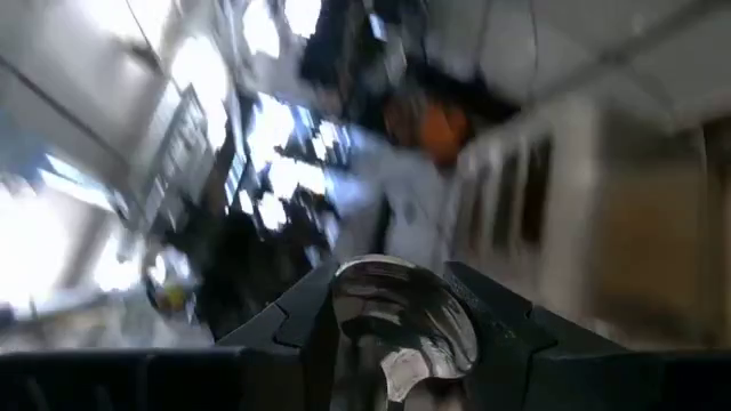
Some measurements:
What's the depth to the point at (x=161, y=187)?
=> 12.5 feet.
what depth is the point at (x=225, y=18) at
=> 11.8 feet.
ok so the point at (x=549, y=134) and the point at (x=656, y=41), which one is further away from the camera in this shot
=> The point at (x=656, y=41).
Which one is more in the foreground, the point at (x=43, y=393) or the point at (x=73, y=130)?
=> The point at (x=43, y=393).
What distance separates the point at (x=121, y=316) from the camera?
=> 11.9 feet.
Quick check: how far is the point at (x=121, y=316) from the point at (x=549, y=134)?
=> 14.1 feet.
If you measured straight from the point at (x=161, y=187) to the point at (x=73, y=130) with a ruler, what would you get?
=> 3.2 feet.
